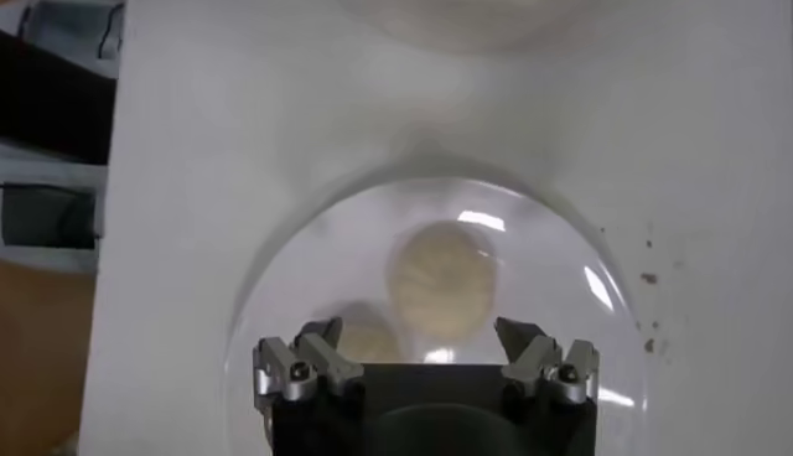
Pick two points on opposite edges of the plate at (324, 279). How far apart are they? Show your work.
True size ≈ 28.7 cm
Opposite edges: (239, 316), (631, 316)
Size in the image = 631 - 239 = 392 px
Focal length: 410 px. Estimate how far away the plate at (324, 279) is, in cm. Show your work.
Depth = focal length · true size / size in the image = 410 · 28.7 / 392 = 30.0 cm
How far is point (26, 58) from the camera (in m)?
0.64
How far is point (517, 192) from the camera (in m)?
0.30
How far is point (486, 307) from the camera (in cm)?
31.8
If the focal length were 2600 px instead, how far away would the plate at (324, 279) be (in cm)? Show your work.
Depth = focal length · true size / size in the image = 2600 · 28.7 / 392 = 190.4 cm
